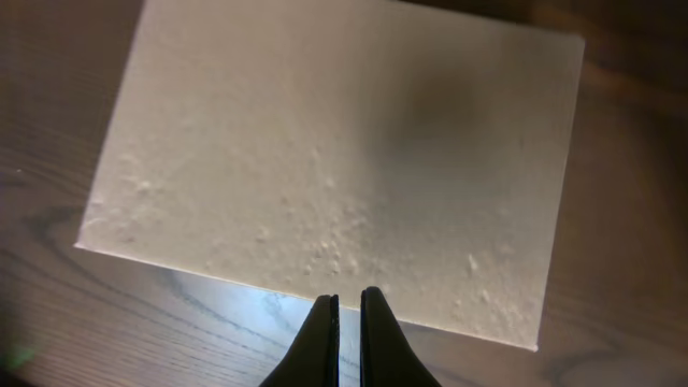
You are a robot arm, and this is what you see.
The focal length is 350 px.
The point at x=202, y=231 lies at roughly 155 millimeters from the camera.
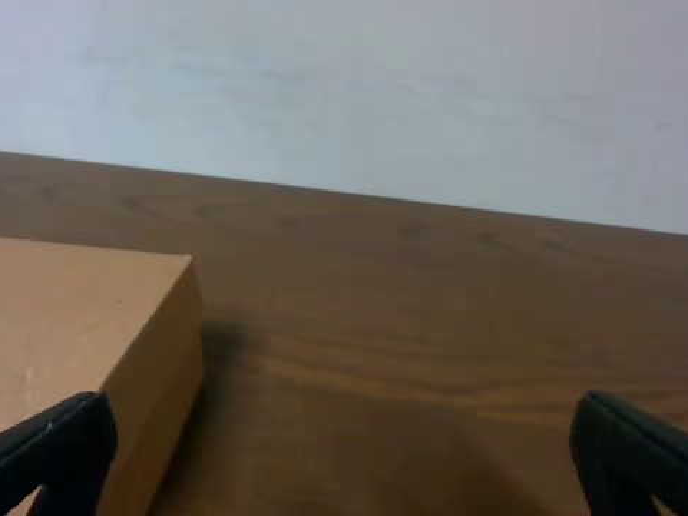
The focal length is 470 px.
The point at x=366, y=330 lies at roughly 382 millimeters from the camera.
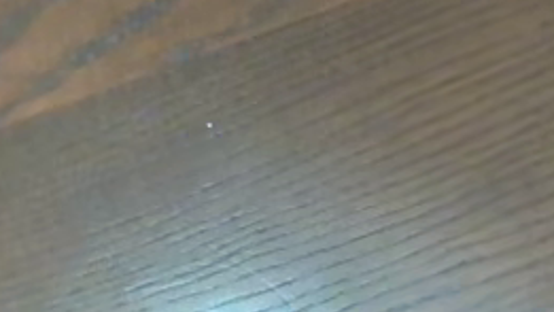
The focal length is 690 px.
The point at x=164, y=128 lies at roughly 224 millimeters from the camera.
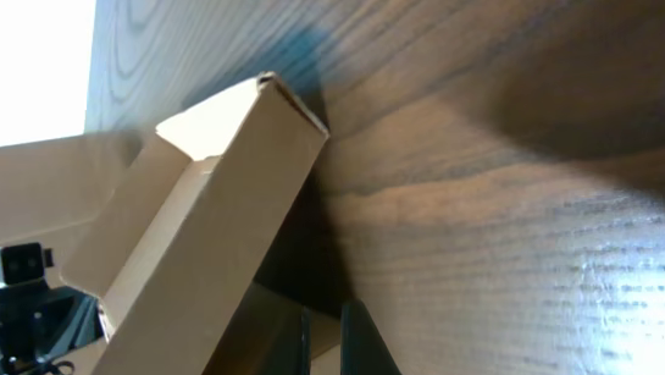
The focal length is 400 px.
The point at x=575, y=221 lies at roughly 107 millimeters from the camera.
